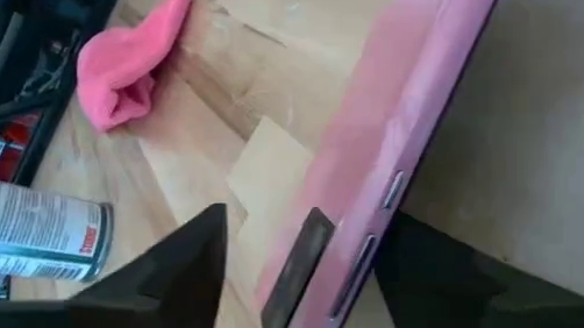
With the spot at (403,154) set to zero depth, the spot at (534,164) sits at thirty-four millimetres.
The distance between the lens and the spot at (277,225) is one hundred sixty-eight millimetres.
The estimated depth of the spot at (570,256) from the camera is one hundred millimetres.
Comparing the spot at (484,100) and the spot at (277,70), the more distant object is the spot at (277,70).
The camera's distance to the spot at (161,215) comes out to two hundred forty-one millimetres.
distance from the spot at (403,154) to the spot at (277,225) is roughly one hundred one millimetres
